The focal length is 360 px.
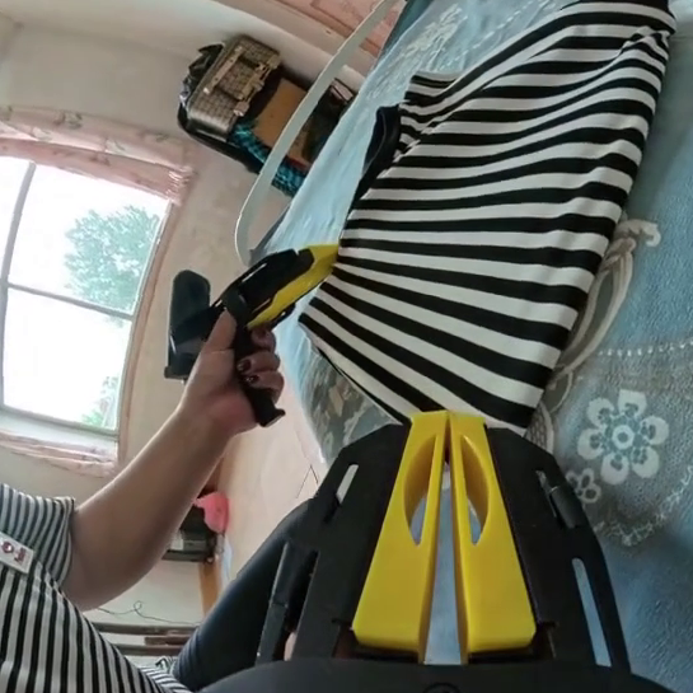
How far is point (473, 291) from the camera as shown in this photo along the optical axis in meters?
0.234

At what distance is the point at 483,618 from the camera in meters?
0.049

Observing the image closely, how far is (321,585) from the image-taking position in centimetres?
6.2

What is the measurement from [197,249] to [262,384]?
10.529 feet

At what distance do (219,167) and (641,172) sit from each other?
3326 mm

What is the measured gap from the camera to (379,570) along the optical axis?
0.209 feet

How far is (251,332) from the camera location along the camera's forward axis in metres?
0.349

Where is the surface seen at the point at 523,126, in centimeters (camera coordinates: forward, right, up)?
(25.3, 13.0, 19.3)

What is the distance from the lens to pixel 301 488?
2039 millimetres

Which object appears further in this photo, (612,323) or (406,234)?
(406,234)

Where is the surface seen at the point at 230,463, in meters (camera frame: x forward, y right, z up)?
(3.689, -1.281, -1.170)

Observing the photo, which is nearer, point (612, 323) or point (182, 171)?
point (612, 323)

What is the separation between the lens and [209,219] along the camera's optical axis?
307.4 centimetres

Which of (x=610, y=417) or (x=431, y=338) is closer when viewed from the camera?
(x=610, y=417)

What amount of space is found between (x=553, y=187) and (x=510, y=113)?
4.64 inches

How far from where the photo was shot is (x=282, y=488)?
2.303 m

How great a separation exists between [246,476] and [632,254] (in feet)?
11.150

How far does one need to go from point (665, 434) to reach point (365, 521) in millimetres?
139

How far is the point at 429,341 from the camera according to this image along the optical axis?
25.4 cm

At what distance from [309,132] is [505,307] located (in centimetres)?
257.8

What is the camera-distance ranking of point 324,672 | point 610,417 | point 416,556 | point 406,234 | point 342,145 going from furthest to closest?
point 342,145 → point 406,234 → point 610,417 → point 416,556 → point 324,672

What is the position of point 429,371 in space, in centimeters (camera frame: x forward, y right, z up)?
(24.5, 5.7, -1.7)

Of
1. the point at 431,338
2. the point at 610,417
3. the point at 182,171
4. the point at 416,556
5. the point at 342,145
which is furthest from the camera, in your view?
the point at 182,171
